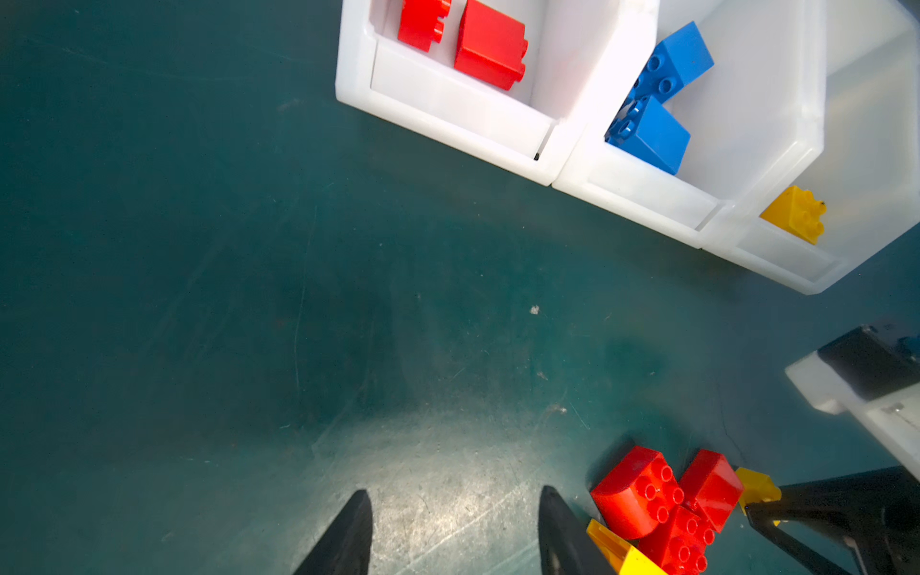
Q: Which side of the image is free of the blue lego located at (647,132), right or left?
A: Left.
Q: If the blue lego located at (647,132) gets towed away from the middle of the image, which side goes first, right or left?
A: Right.
